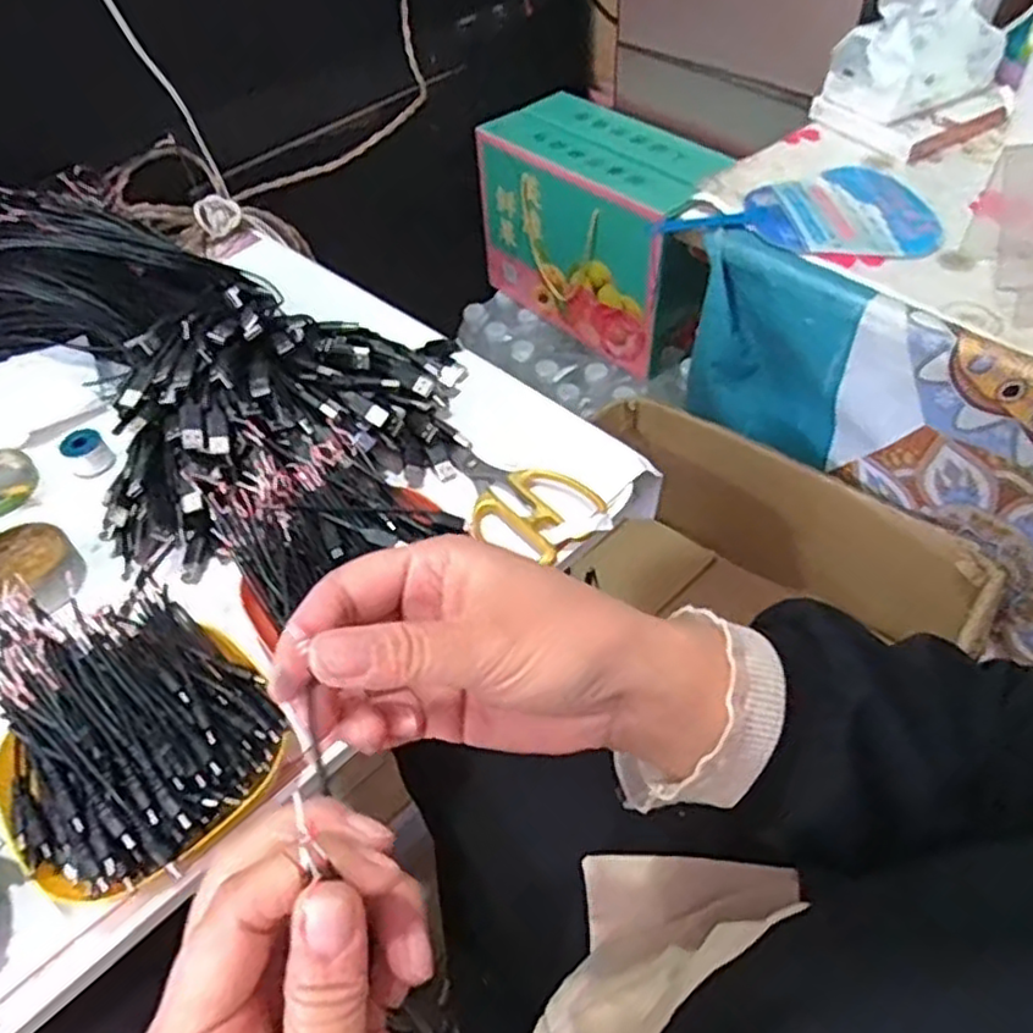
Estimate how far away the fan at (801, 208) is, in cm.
74.2
